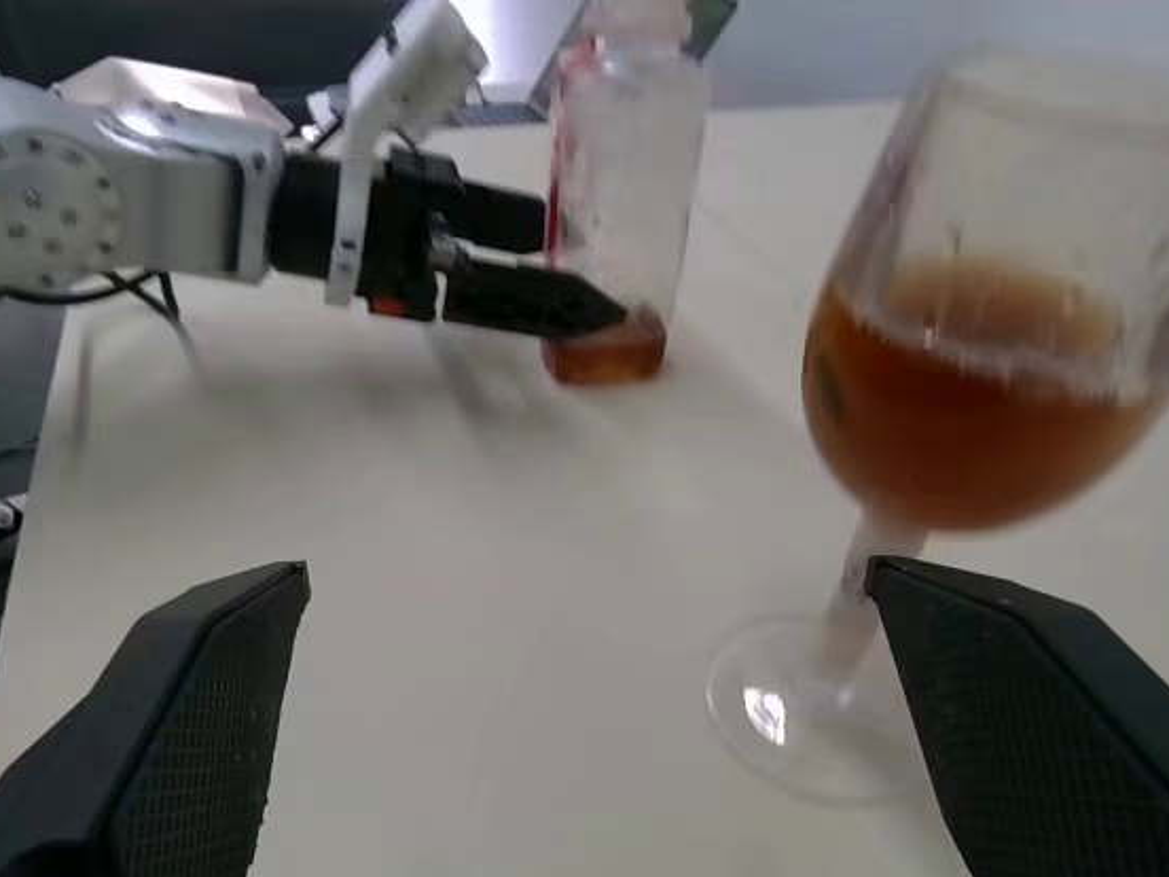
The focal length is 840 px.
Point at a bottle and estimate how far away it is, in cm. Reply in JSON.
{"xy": [632, 96], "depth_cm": 30.4}
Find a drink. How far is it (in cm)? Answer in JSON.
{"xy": [962, 403], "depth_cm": 15.0}
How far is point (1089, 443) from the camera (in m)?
0.149
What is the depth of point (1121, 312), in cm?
13.6
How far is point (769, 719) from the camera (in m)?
0.241
